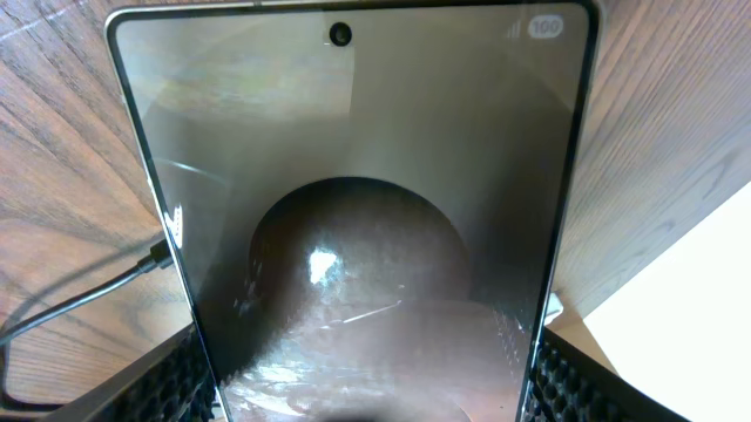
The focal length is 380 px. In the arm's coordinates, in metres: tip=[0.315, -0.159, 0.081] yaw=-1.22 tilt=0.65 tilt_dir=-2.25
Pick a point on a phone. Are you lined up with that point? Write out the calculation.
Phone: pixel (358, 127)
Going straight down, the gripper lands at: (373, 346)
Gap right in the picture ~ 0.008 m, after correcting for the viewing angle (in raw pixels, the point is left of the landing spot)
Gap up in the picture ~ 0.047 m
Picture right, in the arm's axes = (cos(yaw), sin(yaw)) = (cos(-1.22), sin(-1.22)) = (0.344, -0.939)
Picture up, in the arm's axes = (-sin(yaw), cos(yaw)) = (0.939, 0.344)
Move = gap right * picture right + gap up * picture up = 0.008 * (0.344, -0.939) + 0.047 * (0.939, 0.344) = (0.047, 0.009) m
Goal = tip + move = (0.315, -0.159) + (0.047, 0.009) = (0.362, -0.150) m
Length of the move = sqrt(0.047**2 + 0.009**2) = 0.048 m
Lined up (within 0.02 m)? 0.048 >= 0.02, so no
